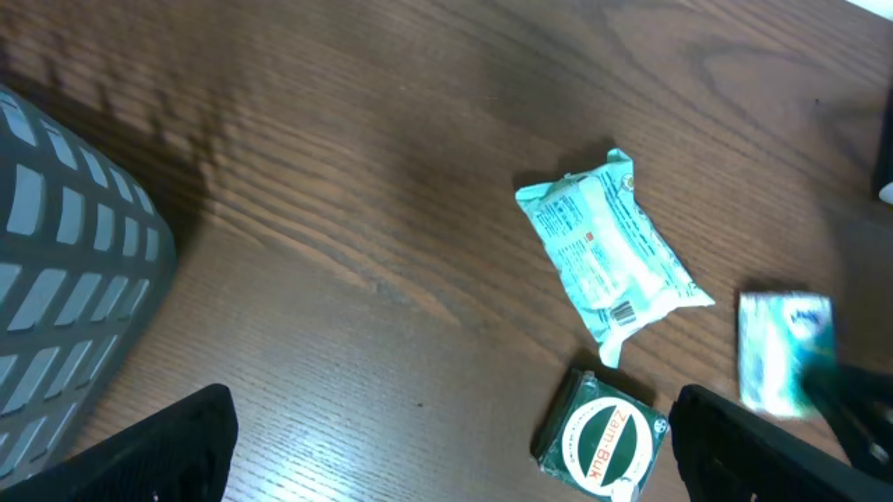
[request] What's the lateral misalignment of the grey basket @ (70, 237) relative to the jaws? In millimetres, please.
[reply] Roughly 140 millimeters left.
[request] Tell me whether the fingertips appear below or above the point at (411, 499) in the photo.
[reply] In the photo, the fingertips are above the point at (411, 499).
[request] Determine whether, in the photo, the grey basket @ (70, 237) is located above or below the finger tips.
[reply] In the photo, the grey basket @ (70, 237) is above the finger tips.
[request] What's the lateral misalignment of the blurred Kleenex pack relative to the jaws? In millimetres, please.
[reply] Roughly 211 millimeters right.
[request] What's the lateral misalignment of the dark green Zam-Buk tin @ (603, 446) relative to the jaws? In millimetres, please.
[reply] Roughly 91 millimeters right.
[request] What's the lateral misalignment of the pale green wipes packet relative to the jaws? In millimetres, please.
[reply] Roughly 94 millimeters right.
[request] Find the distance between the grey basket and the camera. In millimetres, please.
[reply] Somewhere near 166 millimeters.
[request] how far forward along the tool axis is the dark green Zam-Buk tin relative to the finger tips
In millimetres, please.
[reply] Something like 119 millimeters.
